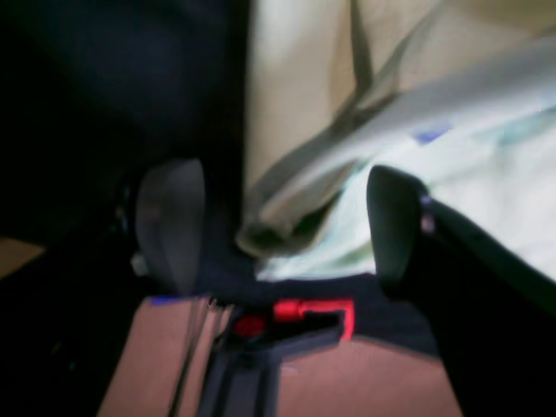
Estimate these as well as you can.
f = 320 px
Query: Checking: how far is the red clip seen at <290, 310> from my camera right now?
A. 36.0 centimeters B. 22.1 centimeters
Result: B. 22.1 centimeters
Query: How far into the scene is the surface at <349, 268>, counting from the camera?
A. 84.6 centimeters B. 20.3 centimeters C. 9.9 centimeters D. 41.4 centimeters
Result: B. 20.3 centimeters
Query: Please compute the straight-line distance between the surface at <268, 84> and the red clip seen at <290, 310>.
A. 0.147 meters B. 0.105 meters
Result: A. 0.147 meters
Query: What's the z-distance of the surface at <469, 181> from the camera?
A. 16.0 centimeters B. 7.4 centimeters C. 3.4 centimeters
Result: A. 16.0 centimeters
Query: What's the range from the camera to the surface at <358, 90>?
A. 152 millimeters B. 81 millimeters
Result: A. 152 millimeters
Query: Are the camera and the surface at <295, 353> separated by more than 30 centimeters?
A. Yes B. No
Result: B. No
